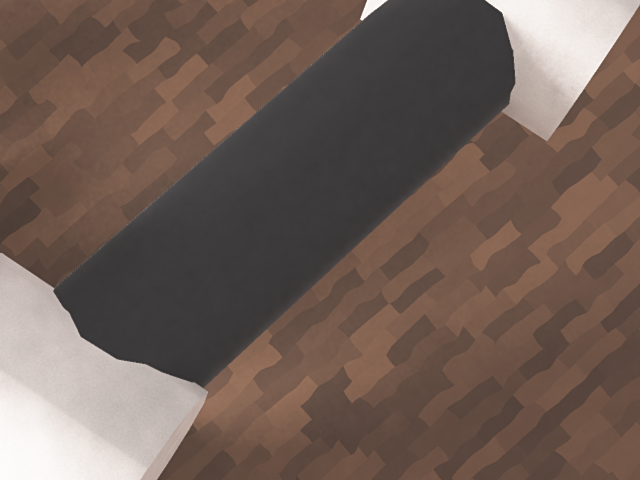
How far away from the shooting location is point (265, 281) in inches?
32.64

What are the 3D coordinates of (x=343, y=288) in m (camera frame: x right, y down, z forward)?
(0.015, 0.032, 1.166)

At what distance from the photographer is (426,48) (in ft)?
2.853

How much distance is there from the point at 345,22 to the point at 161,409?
0.470m

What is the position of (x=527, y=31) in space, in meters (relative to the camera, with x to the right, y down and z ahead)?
(0.104, -0.104, 0.883)

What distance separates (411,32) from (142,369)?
0.714ft

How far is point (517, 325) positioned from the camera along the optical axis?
1165 millimetres

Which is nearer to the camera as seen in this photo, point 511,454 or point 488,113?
point 488,113

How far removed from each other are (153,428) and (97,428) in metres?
0.025

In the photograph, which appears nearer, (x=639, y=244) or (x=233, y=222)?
(x=233, y=222)

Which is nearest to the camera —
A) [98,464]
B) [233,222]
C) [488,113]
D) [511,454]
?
[98,464]

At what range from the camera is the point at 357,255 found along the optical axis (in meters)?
1.169

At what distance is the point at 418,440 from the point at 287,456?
0.086 meters

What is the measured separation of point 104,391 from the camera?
0.779m

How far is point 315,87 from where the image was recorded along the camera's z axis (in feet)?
2.826

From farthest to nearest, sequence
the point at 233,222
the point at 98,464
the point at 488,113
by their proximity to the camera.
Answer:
the point at 488,113, the point at 233,222, the point at 98,464

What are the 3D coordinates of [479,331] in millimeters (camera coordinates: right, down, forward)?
(105, 60, 1164)

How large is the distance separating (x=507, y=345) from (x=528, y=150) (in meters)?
0.131

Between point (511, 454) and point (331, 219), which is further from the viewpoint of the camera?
point (511, 454)

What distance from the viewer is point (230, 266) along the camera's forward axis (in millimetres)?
819

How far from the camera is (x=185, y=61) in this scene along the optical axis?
118.3 cm

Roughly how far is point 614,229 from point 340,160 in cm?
38.0

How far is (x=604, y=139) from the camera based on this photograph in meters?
1.181
